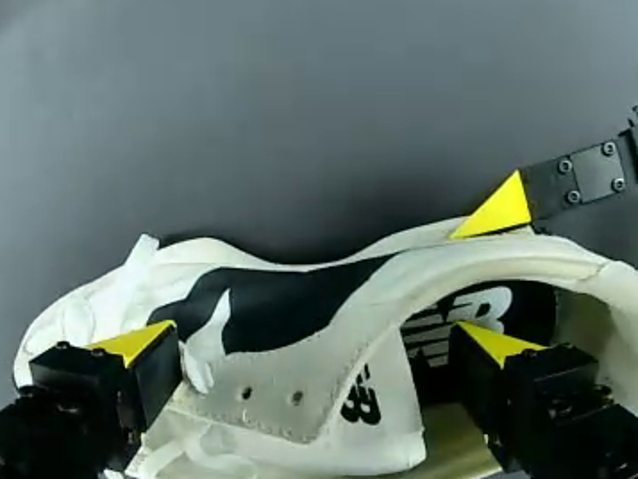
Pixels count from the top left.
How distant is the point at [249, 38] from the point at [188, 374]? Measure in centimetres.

About 17.0 cm, straight-line.

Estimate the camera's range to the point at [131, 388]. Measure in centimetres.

I'd estimate 7.7 cm.

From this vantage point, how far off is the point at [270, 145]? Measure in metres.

That's 0.184 m.

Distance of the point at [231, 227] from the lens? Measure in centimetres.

18.7 cm from the camera.

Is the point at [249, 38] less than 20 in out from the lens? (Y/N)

Y.

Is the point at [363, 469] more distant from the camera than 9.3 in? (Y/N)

N.

